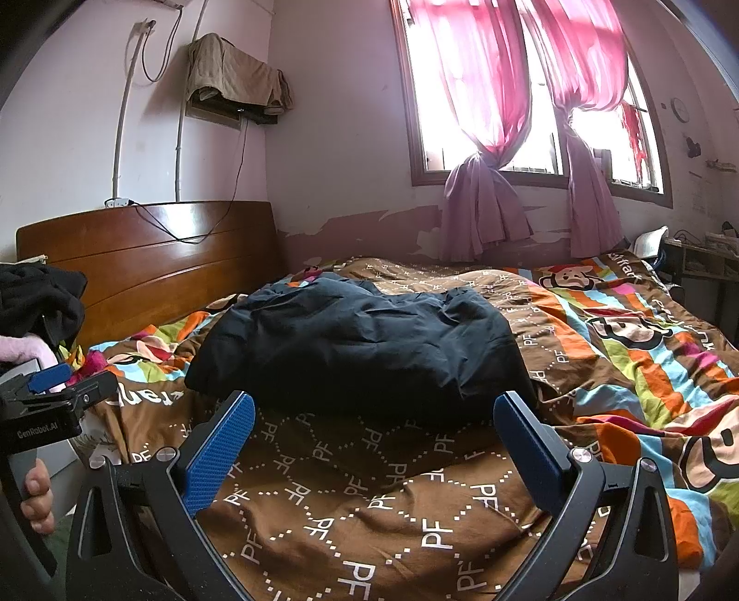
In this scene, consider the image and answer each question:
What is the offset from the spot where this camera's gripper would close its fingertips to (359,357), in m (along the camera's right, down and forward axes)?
(-0.017, 0.022, 0.232)

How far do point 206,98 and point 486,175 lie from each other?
1466mm

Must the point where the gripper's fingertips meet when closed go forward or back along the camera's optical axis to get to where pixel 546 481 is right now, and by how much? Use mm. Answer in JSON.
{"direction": "back", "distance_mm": 68}

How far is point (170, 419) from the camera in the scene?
1.141 feet

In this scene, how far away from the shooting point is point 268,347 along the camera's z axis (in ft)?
1.291

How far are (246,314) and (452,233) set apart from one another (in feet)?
3.844

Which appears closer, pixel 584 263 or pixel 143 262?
pixel 143 262

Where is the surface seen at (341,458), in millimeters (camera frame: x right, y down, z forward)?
(-40, 193, 338)

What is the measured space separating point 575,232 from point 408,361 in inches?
55.49

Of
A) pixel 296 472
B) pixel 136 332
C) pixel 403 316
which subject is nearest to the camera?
pixel 296 472

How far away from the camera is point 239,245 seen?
133.4 cm

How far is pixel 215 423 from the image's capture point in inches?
3.31

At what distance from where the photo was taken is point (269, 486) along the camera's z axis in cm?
27.1

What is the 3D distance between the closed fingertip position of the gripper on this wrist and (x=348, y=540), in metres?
0.173

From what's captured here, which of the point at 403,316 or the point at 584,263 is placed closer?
the point at 403,316

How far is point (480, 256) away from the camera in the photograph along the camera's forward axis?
1369 mm

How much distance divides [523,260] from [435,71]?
119.7 centimetres

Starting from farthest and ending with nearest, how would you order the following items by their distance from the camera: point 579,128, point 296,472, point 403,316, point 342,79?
point 342,79, point 579,128, point 403,316, point 296,472

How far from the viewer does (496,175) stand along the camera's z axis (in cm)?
125.8

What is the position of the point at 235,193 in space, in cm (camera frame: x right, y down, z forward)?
(-76.4, -66.4, 137.2)

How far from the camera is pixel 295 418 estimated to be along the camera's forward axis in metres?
0.395

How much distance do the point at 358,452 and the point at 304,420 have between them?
9.7 centimetres

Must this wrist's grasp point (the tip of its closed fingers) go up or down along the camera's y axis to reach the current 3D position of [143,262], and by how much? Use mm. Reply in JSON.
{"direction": "up", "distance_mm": 216}

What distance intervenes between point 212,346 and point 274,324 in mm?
119

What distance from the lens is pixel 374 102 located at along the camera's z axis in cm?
132.8

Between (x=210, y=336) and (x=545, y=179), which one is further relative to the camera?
(x=545, y=179)

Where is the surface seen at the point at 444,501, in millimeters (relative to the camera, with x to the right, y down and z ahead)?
(69, 179, 219)
